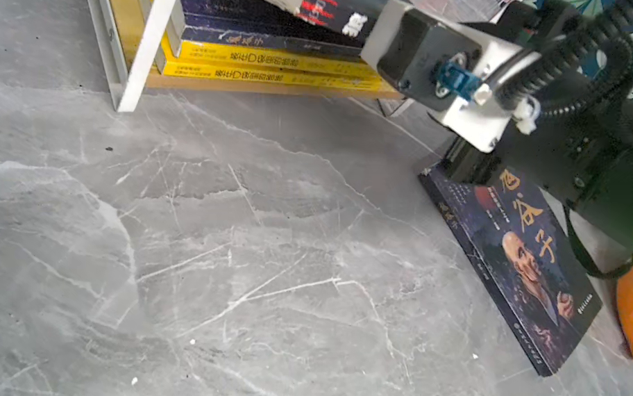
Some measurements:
please estimate depth for the spot at (186, 108)
Report lengths in cm.
34.8 centimeters, roughly.
If I drew a straight line from the spot at (451, 48) to the spot at (414, 195), how long would it be, in cm?
Roughly 26.6 centimeters in a straight line.
Depth reading at the spot at (463, 301), in cm?
Roughly 43.8 centimeters from the viewpoint.
